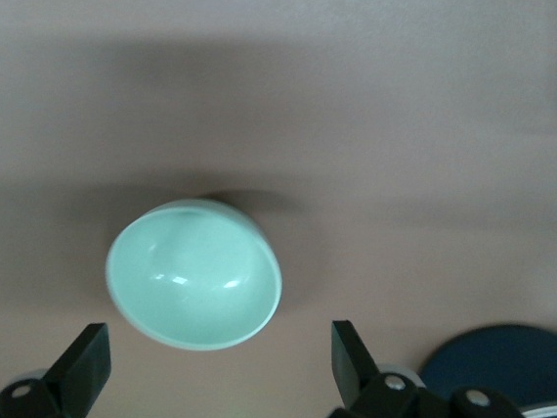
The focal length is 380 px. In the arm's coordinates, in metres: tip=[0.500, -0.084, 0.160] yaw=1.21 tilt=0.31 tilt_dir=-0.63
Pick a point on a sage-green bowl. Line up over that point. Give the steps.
Sage-green bowl: pixel (194, 274)
Where the gripper would land: (247, 182)
Gap right in the image ≈ -0.048 m
Gap up in the image ≈ -0.088 m
Image right, in the arm's axes = (cos(yaw), sin(yaw)) = (cos(1.21), sin(1.21)) = (0.353, 0.936)
Image up, in the arm's axes = (-sin(yaw), cos(yaw)) = (-0.936, 0.353)
Move = gap right × image right + gap up × image up = -0.048 × (0.353, 0.936) + (-0.088) × (-0.936, 0.353) = (0.065, -0.076) m
Goal = tip + move = (0.500, -0.084) + (0.065, -0.076) = (0.565, -0.160) m
Length of the move = √(0.065² + (-0.076)²) = 0.100 m
Lined up already (within 0.02 m)? 0.100 ≥ 0.02, so no
